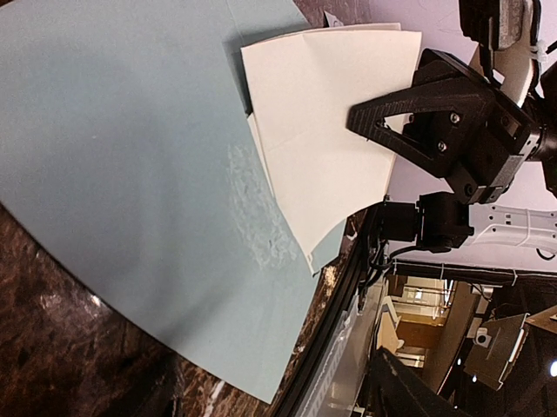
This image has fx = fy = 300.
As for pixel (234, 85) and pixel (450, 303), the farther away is pixel (450, 303).
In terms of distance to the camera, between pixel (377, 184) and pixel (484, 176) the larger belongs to pixel (377, 184).
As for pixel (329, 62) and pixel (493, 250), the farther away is pixel (493, 250).
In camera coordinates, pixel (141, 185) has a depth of 7.9 cm.
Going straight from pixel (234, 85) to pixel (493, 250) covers 72.4 cm.
